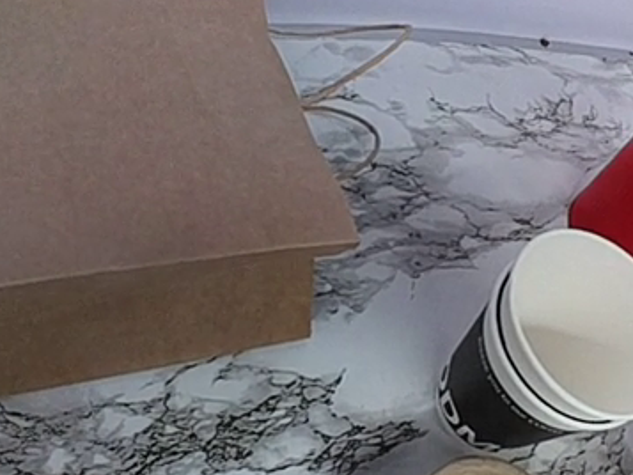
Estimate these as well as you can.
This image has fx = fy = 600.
<question>Looking at this photo, what's the depth of the spot at pixel [215, 0]? (in mm) Reply in plain English.</question>
<answer>Depth: 326 mm.</answer>
<question>Looking at this photo, what's the depth of the spot at pixel [371, 211]? (in mm) Reply in plain English.</question>
<answer>Depth: 396 mm.</answer>
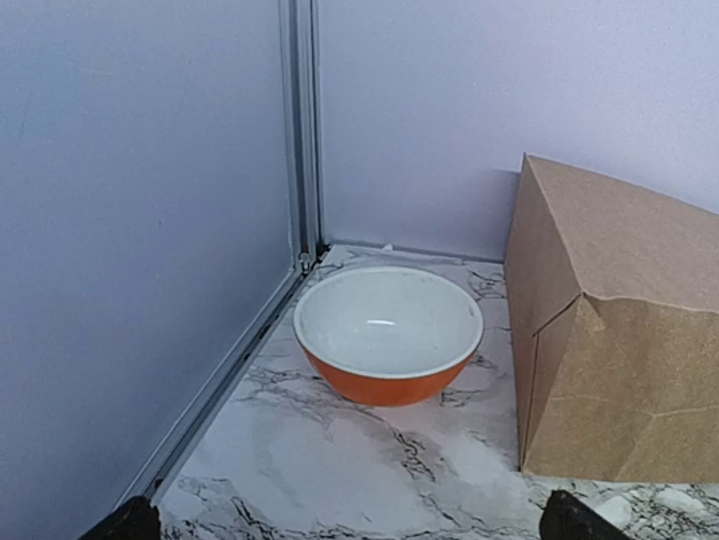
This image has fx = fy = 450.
<question>Looking at this photo, what's the depth of the spot at pixel [26, 278]? (in mm) Reply in plain English.</question>
<answer>Depth: 172 mm.</answer>
<question>Looking at this photo, what's the depth of the spot at pixel [635, 208]? (in mm) Reply in plain English.</question>
<answer>Depth: 307 mm.</answer>
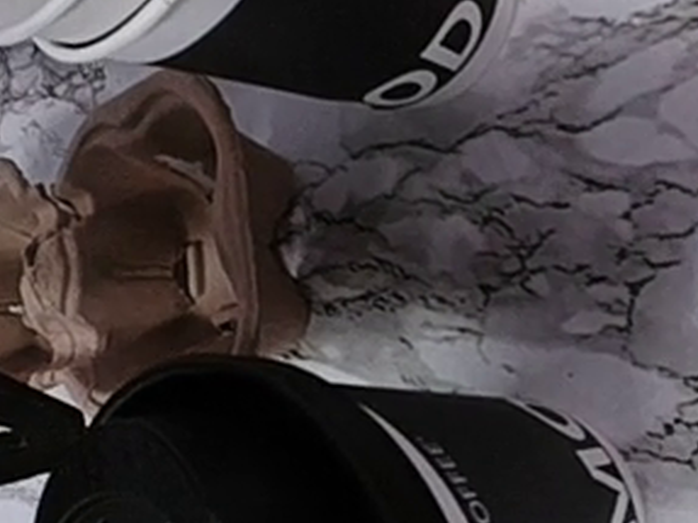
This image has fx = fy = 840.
<question>Looking at this photo, what's the depth of the spot at pixel [88, 463]? (in mm) Reply in plain English.</question>
<answer>Depth: 119 mm.</answer>
<question>Looking at this photo, what's the depth of the spot at pixel [334, 105]? (in mm) Reply in plain English.</question>
<answer>Depth: 260 mm.</answer>
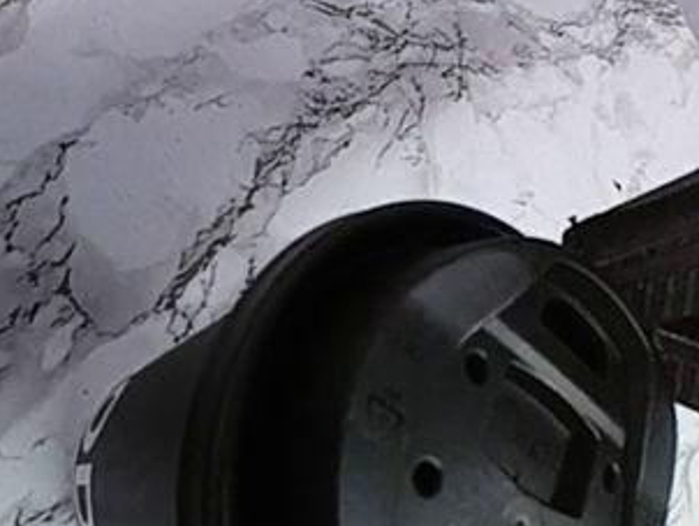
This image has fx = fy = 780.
<question>Looking at this photo, what's the depth of the spot at pixel [415, 256]? (in mm) Reply in plain English.</question>
<answer>Depth: 110 mm.</answer>
<question>Looking at this photo, what's the depth of the spot at pixel [271, 93]? (in mm) Reply in plain English.</question>
<answer>Depth: 247 mm.</answer>
